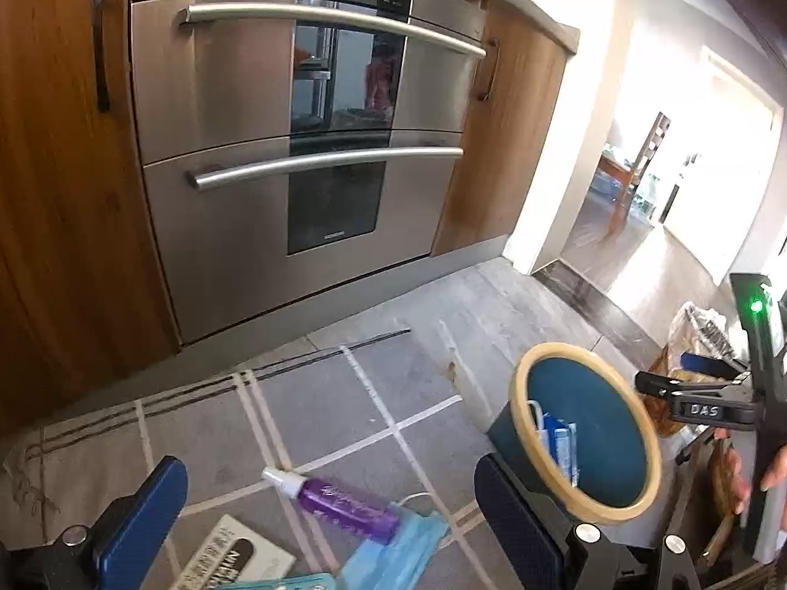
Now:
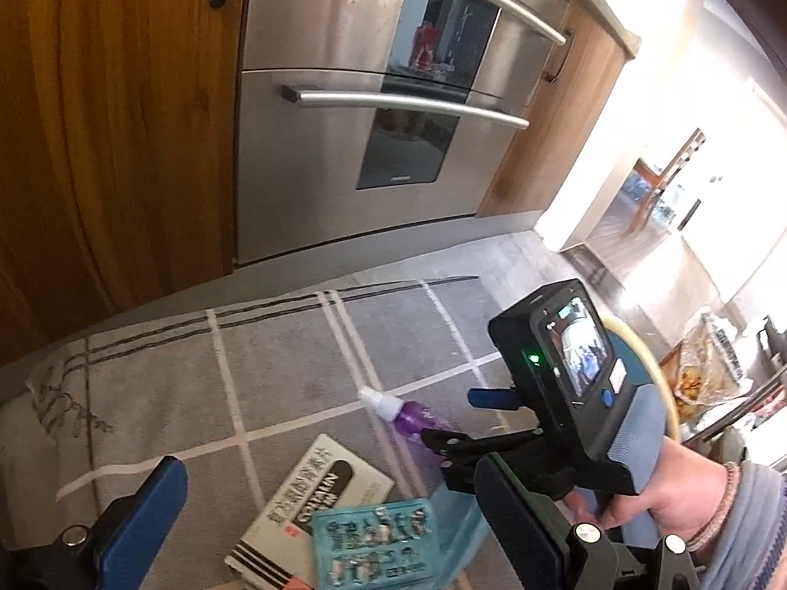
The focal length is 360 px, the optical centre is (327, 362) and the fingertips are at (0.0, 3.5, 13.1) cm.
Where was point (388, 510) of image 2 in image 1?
[286, 585]
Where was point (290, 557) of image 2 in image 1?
out of view
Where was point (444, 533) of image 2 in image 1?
out of view
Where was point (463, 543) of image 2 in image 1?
out of view
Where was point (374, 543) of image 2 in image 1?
out of view
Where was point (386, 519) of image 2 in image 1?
out of view
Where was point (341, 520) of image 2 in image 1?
out of view
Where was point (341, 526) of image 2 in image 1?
out of view
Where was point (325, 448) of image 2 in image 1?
[228, 527]
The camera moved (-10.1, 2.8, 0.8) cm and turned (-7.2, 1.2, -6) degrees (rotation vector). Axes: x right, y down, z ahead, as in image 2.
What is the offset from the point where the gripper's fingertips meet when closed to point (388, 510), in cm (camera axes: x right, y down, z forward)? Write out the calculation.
Match in image 1: (286, 585)
Lens distortion: too large to triangulate
Estimated depth ≈ 25.4 cm
Right of the camera ≈ 4.6 cm
Down from the camera ≈ 11.2 cm
Offset = (right, down, depth) − fingertips = (4.6, 11.2, 25.4) − (0.0, 3.5, 13.1) = (4.6, 7.7, 12.3) cm
Between the fingers? no
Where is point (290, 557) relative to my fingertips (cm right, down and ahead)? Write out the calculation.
Match in image 1: out of view, so can't triangulate
Estimated depth ≈ 22.8 cm
Right of the camera ≈ -2.6 cm
Down from the camera ≈ 13.8 cm
Offset = (right, down, depth) − fingertips = (-2.6, 13.8, 22.8) − (0.0, 3.5, 13.1) = (-2.6, 10.3, 9.7) cm
Between the fingers? no
